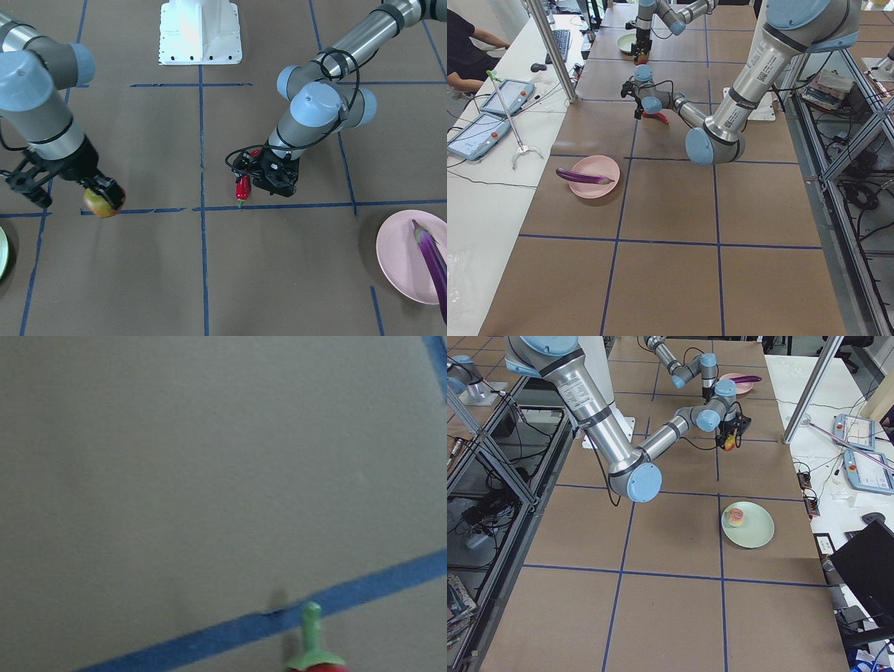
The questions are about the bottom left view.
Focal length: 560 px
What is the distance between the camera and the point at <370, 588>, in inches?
Around 8.6in.
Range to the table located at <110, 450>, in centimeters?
Around 20.4cm.
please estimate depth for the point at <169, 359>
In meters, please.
Around 0.214m.
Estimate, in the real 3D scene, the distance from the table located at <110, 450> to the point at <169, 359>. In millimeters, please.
Around 43mm.
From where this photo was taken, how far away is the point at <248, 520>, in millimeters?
Around 211mm.
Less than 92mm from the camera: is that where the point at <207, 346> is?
No.
